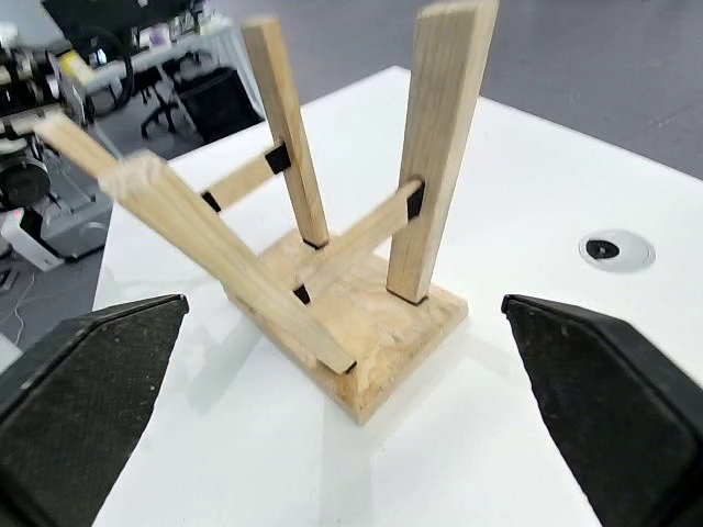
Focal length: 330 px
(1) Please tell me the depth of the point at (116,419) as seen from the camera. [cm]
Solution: 7.2
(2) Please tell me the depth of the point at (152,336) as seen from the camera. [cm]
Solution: 8.5
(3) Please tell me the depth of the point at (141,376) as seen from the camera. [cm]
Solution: 8.0
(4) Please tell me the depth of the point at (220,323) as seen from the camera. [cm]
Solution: 34.6
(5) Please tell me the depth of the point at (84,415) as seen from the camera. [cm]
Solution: 6.5
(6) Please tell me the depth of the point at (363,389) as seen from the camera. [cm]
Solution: 24.0
